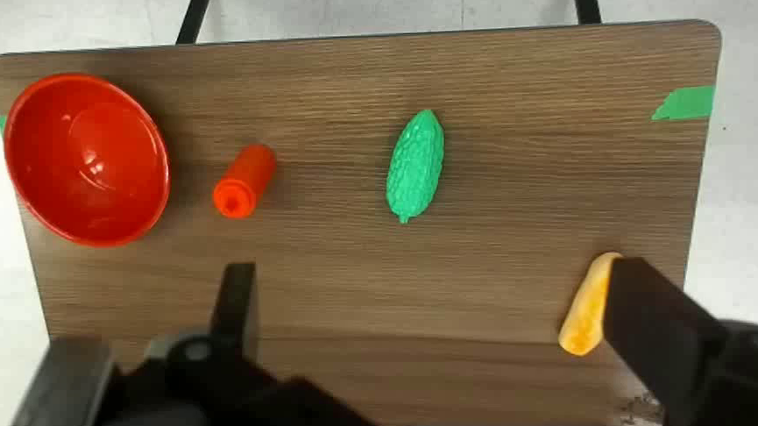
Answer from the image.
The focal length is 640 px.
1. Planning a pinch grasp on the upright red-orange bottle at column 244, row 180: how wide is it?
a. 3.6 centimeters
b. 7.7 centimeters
a.
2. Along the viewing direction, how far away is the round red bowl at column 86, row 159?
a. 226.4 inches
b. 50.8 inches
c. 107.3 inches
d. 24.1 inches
d.
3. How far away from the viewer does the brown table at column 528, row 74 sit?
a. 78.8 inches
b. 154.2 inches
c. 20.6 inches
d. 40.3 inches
c.
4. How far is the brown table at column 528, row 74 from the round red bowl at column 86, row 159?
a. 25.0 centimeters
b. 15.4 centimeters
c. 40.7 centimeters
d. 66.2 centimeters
c.
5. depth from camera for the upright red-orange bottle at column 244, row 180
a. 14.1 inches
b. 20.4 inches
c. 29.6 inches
b.
